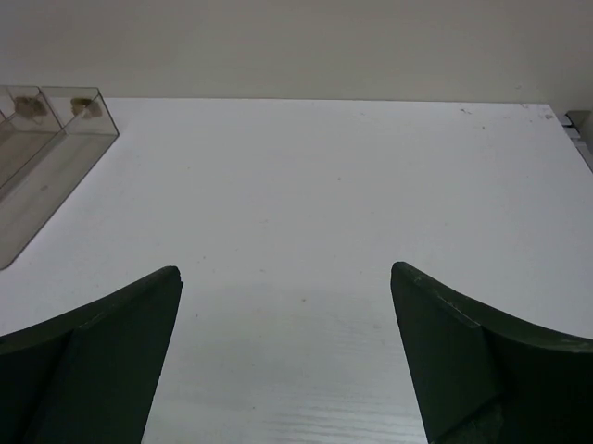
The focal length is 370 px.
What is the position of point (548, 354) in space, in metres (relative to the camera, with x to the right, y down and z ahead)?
(0.040, 0.021, 0.058)

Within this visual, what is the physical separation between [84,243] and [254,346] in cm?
20.5

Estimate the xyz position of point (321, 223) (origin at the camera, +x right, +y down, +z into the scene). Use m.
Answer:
(0.022, -0.001, 0.349)

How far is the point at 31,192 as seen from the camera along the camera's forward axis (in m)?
0.41

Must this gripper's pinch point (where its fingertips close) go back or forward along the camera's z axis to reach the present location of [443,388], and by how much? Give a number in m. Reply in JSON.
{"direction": "back", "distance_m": 0.051}

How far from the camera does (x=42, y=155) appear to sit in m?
0.45

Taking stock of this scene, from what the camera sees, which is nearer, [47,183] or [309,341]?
[309,341]

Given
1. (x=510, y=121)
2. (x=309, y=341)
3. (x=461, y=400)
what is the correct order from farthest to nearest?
1. (x=510, y=121)
2. (x=309, y=341)
3. (x=461, y=400)

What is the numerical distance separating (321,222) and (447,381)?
25.8 centimetres

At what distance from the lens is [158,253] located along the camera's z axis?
1.098 ft

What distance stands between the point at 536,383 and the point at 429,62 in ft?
1.58

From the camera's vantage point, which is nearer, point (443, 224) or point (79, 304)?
point (79, 304)

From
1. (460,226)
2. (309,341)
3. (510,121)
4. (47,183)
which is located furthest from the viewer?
(510,121)

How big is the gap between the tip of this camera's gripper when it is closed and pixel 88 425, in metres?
0.08

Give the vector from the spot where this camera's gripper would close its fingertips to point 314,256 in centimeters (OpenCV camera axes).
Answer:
(1.9, 0.9, 17.3)

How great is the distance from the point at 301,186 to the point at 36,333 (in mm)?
319

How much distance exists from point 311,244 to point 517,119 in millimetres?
325

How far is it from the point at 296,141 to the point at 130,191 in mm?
199

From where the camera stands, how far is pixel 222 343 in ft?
0.89

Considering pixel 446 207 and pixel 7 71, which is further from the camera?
pixel 7 71

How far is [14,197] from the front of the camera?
40.2cm

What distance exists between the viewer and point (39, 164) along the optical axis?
44.3 cm

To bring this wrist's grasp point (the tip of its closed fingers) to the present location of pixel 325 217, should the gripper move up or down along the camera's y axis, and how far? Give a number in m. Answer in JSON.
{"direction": "up", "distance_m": 0.026}

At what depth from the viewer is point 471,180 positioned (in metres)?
0.38

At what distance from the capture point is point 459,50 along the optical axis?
447 mm

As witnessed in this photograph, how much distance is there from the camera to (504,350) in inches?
2.72

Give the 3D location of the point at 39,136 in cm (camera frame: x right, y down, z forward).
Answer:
(-35.0, -11.9, 48.8)
